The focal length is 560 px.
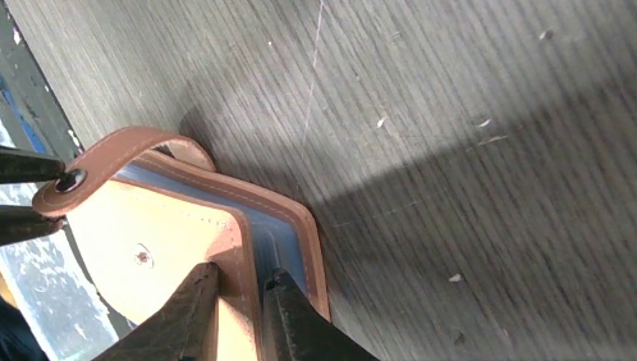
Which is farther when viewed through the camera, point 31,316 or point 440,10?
point 31,316

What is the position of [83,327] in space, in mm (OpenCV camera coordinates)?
(-182, 113, 405)

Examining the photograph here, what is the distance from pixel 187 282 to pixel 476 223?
64mm

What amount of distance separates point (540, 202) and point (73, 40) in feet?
0.587

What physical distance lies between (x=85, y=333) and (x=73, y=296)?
0.041 m

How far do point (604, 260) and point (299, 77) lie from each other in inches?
2.66

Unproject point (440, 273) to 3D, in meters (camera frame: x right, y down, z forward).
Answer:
(0.024, 0.019, 0.116)

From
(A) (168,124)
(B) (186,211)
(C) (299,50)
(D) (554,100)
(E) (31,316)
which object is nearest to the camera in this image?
(D) (554,100)

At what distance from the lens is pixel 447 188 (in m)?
0.106

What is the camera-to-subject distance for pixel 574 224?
0.299 feet

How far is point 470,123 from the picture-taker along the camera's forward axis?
0.318ft

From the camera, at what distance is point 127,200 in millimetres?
159

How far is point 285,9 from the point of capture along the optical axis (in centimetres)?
11.7

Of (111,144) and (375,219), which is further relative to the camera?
(111,144)

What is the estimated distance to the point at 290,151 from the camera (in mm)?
135

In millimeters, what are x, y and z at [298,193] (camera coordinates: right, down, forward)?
(-5, 3, 140)

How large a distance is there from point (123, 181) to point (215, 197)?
3.3 centimetres

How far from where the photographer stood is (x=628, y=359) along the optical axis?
3.68 inches

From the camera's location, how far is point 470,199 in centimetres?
10.3

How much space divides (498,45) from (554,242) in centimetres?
3.3

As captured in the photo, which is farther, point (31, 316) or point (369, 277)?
point (31, 316)

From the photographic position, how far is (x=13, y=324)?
0.927 m

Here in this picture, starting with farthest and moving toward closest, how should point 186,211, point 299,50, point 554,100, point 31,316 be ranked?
point 31,316 → point 186,211 → point 299,50 → point 554,100
